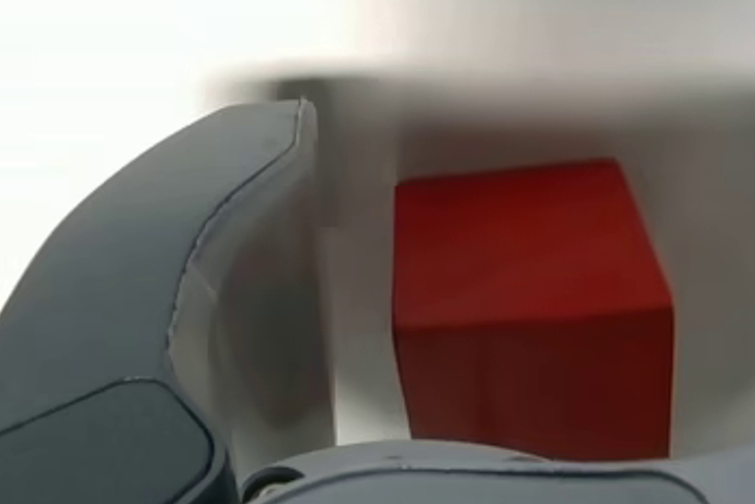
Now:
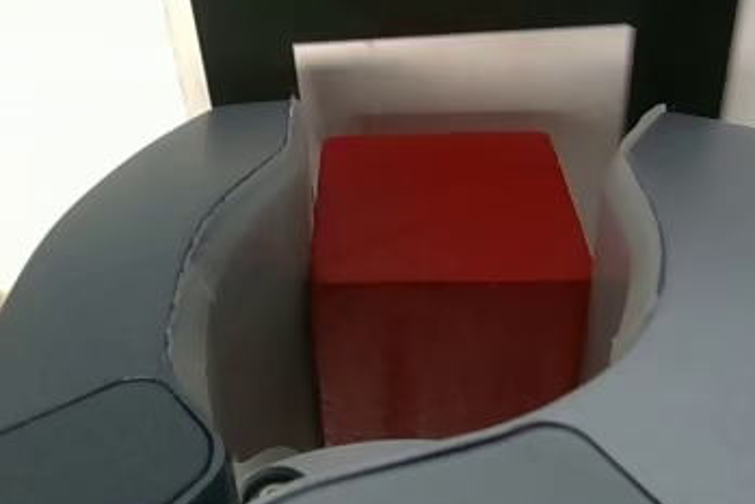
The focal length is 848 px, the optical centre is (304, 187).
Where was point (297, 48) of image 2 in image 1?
out of view
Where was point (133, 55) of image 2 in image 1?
out of view
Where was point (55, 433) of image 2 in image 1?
on the gripper
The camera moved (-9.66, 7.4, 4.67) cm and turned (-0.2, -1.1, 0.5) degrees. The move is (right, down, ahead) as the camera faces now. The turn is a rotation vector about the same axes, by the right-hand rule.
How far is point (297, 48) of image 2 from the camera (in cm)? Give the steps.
Same point in image 1: out of view, so can't triangulate
Estimated depth ~ 16.0 cm
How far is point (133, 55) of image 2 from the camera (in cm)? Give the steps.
Same point in image 1: out of view, so can't triangulate
Estimated depth ~ 16.5 cm
